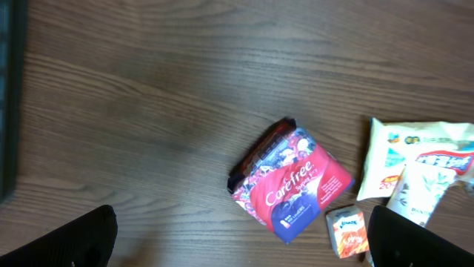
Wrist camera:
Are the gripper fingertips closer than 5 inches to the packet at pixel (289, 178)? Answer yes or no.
no
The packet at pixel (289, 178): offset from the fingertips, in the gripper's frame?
2.5 inches right / 4.3 inches down / 6.9 inches forward
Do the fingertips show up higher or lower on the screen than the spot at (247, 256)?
higher
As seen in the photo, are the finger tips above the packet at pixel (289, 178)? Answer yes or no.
no
